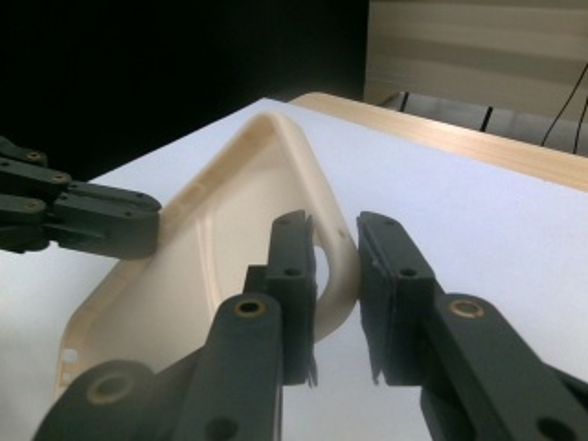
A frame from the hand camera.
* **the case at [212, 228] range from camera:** 198 mm
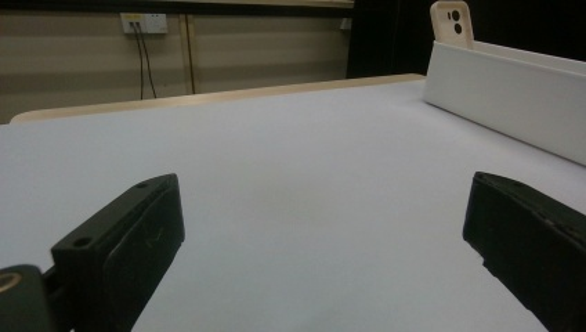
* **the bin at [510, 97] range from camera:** 384 mm
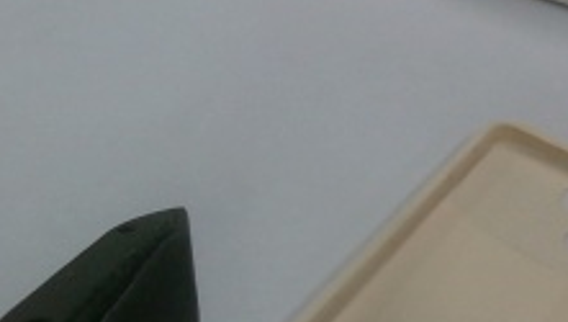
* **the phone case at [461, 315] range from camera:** 178 mm
